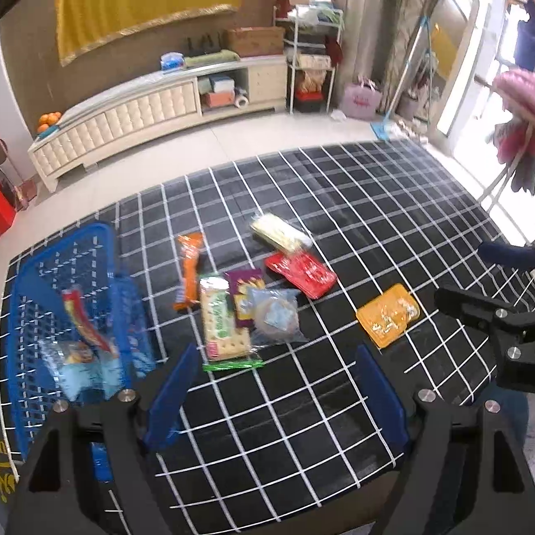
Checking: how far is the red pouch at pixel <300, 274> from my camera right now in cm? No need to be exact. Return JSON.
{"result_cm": 33}
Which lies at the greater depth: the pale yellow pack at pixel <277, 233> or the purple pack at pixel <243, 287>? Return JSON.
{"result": "pale yellow pack"}
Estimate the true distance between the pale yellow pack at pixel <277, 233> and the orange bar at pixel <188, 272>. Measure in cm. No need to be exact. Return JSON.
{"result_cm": 13}
